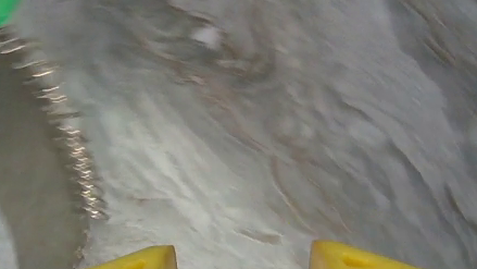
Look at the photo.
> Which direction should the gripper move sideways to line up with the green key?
left
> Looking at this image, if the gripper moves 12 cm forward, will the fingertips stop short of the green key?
yes
